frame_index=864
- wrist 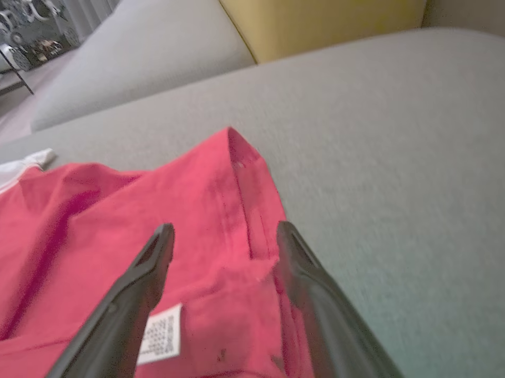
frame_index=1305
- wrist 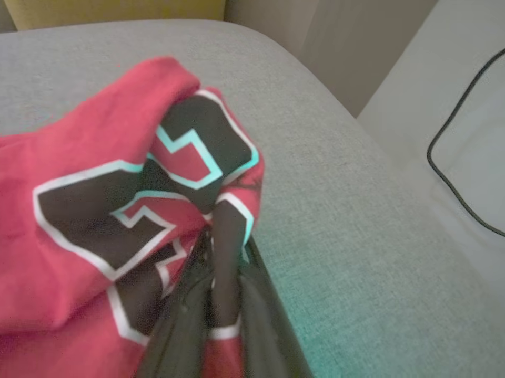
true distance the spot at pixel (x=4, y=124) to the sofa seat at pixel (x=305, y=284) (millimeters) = 195
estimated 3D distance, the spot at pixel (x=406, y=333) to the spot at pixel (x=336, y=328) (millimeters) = 34
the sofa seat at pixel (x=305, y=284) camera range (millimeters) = 126
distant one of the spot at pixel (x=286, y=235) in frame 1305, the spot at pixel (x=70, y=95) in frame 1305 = spot at pixel (x=70, y=95) in frame 1305
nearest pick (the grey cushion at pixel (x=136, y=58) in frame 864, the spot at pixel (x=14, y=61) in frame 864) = grey cushion at pixel (x=136, y=58) in frame 864
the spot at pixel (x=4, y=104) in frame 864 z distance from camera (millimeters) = 1855
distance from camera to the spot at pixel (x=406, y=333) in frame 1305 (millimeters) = 122
